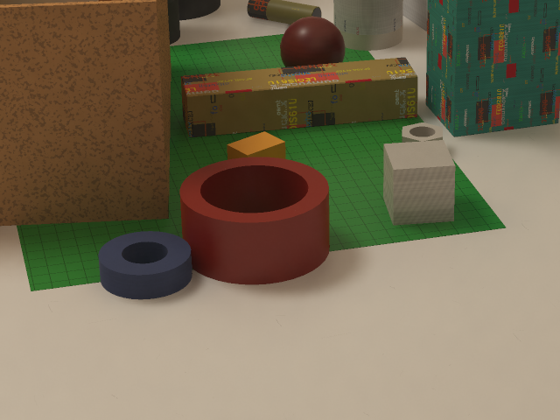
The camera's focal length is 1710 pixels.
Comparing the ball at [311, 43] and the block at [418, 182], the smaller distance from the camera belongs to the block.
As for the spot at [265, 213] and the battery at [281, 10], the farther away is the battery at [281, 10].
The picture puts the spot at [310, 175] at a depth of 1.22 metres.
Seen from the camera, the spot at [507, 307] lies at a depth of 1.14 metres.
